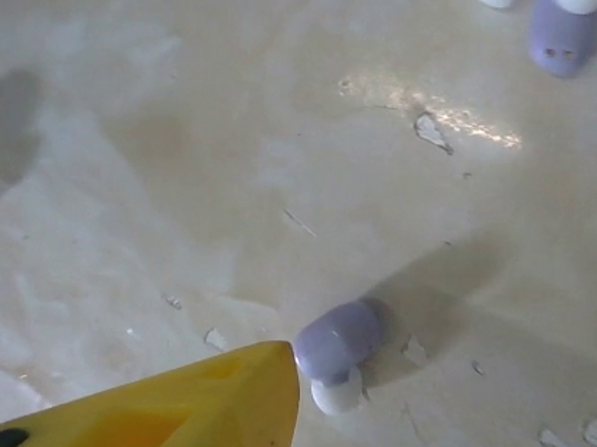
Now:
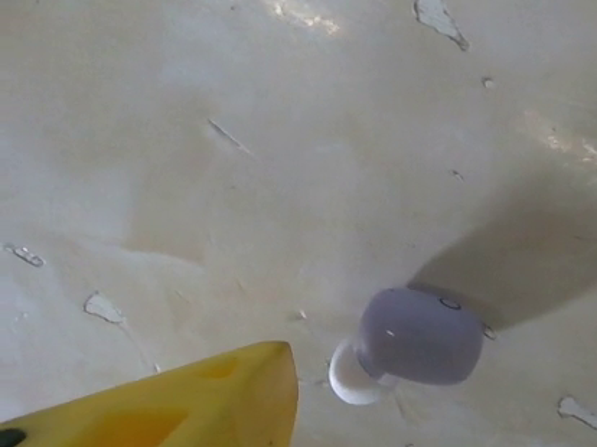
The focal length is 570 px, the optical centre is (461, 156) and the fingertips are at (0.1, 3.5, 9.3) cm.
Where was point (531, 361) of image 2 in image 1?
[514, 395]
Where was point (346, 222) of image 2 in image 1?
[374, 280]
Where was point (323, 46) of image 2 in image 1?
[356, 157]
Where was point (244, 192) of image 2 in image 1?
[305, 259]
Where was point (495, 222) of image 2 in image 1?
[479, 280]
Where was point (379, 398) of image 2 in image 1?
[399, 419]
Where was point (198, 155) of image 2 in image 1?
[277, 233]
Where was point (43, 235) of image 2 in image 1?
[183, 288]
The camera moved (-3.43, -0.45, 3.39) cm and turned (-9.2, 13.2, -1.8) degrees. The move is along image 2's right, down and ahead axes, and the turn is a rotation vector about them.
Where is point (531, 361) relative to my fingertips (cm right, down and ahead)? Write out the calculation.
Match in image 1: (514, 395)
Lens distortion: small
Corrected for the turn = (514, 395) rotated by (9.2, -13.2, 1.8) degrees = (377, 294)
Parallax in x = 377 - 531 = -154 px
Pixels from centre = 377 - 461 = -84 px
Depth = (focal length * move right - pixels from centre * move ahead) / parallax = (570 * (-3.43) - (-84) * 3.39) / (-154) = (-1955.1 - (-284.76)) / (-154) = -1670.34 / (-154) = 10.8 cm
Right of the camera = (x - centre x) * depth / focal length = (531 - 461) * 10.8 / 570 = 1.3 cm
Down from the camera = (y - centre y) * depth / focal length = (361 - 156) * 10.8 / 570 = 3.9 cm
Offset = (right, down, depth) - fingertips = (1.3, 3.9, 10.8) - (0.1, 3.5, 9.3) = (1.2, 0.4, 1.5) cm
Between the fingers? maybe
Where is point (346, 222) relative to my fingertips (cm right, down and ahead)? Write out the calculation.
Match in image 1: (374, 280)
Lens distortion: small
Corrected for the turn = (374, 280) rotated by (9.2, -13.2, 1.8) degrees = (233, 186)
Parallax in x = 233 - 346 = -113 px
Pixels from centre = 233 - 461 = -228 px
Depth = (focal length * move right - pixels from centre * move ahead) / parallax = (570 * (-3.43) - (-228) * 3.39) / (-113) = (-1955.1 - (-772.92)) / (-113) = -1182.18 / (-113) = 10.5 cm
Right of the camera = (x - centre x) * depth / focal length = (346 - 461) * 10.5 / 570 = -2.1 cm
Down from the camera = (y - centre y) * depth / focal length = (222 - 156) * 10.5 / 570 = 1.2 cm
Offset = (right, down, depth) - fingertips = (-2.1, 1.2, 10.5) - (0.1, 3.5, 9.3) = (-2.2, -2.3, 1.2) cm
Between the fingers? no
